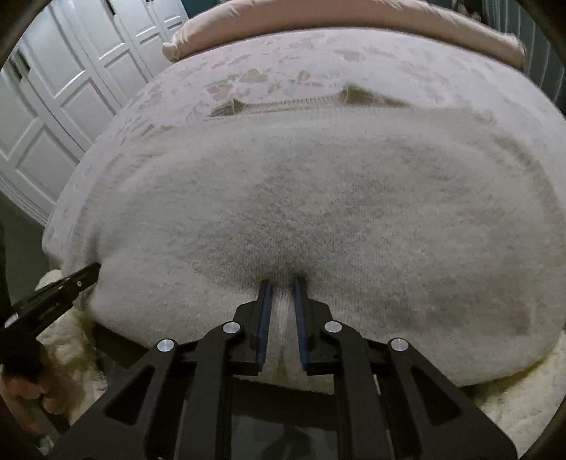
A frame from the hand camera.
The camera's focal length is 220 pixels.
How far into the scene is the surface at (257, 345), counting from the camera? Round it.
Looks like 0.07 m.

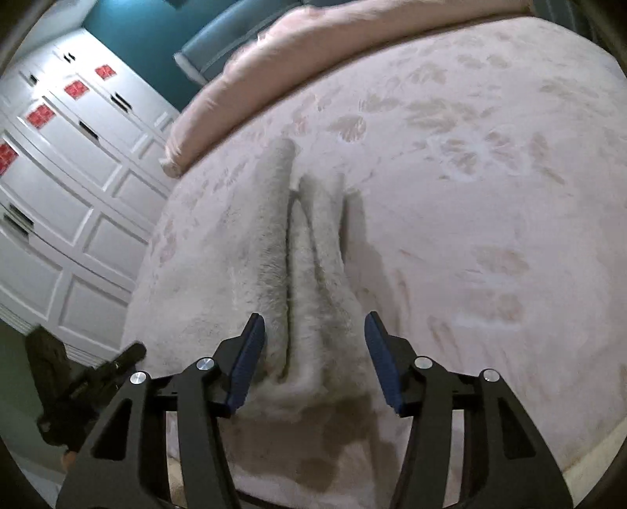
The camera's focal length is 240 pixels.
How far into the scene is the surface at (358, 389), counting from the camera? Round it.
Looks like 0.14 m.

